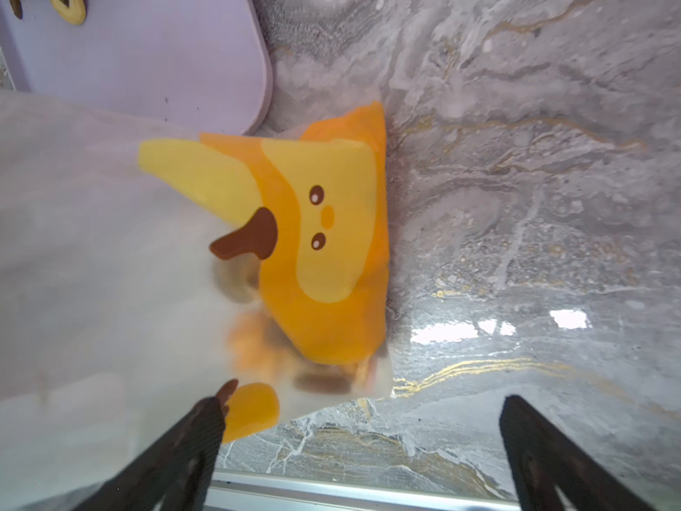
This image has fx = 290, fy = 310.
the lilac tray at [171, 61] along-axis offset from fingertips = 18.6 cm
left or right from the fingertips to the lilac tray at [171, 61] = Left
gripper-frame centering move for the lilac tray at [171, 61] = 14.1 cm left, 11.0 cm up
